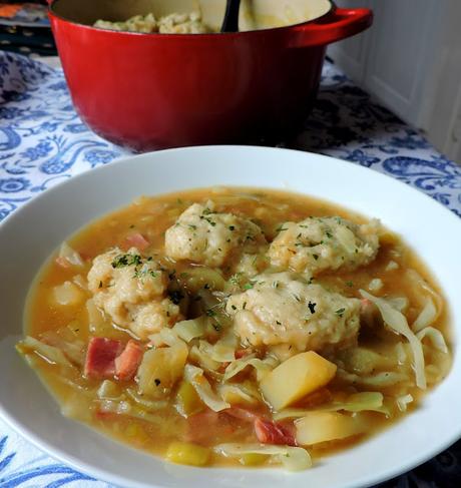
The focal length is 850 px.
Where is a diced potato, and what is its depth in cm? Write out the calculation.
Position in the image: (296, 379)
Opposite edges: (264, 395), (330, 362)
Span in pixels = sqrt((330 - 264)^2 + (395 - 362)^2) = 74 px
Real span ≈ 3.0 cm
Depth = focal length * real span / span in pixels = 850 * 3.0 / 74 = 34.5 cm
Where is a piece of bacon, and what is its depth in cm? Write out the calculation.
Position in the image: (273, 433)
Opposite edges: (255, 426), (296, 442)
Span in pixels = sqrt((296 - 255)^2 + (442 - 426)^2) = 44 px
Real span ≈ 1.8 cm
Depth = focal length * real span / span in pixels = 850 * 1.8 / 44 = 34.8 cm
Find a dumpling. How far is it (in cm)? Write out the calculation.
Position in the image: (294, 315)
Opposite edges: (226, 306), (359, 324)
Span in pixels = sqrt((359 - 226)^2 + (324 - 306)^2) = 134 px
Real span ≈ 5.8 cm
Depth = focal length * real span / span in pixels = 850 * 5.8 / 134 = 36.8 cm
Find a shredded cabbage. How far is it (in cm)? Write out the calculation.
Position in the image: (346, 406)
Opposite edges: (274, 415), (383, 399)
Span in pixels = sqrt((383 - 274)^2 + (415 - 399)^2) = 110 px
Real span ≈ 4.5 cm
Depth = focal length * real span / span in pixels = 850 * 4.5 / 110 = 34.8 cm
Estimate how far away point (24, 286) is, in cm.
40.7
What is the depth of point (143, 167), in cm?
49.2
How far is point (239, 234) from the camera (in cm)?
43.1
